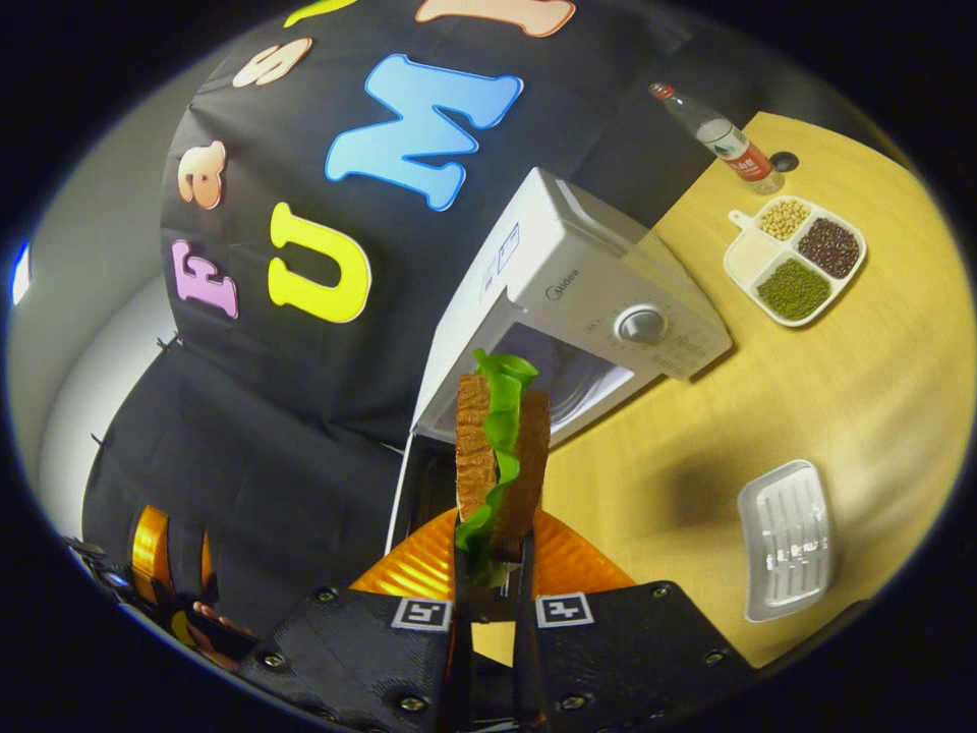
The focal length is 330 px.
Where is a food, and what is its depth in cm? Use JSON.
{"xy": [501, 451], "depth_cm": 10.7}
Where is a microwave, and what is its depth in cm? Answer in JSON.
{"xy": [578, 298], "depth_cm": 25.1}
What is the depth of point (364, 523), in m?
1.013
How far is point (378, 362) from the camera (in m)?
0.825
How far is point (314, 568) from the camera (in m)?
0.987
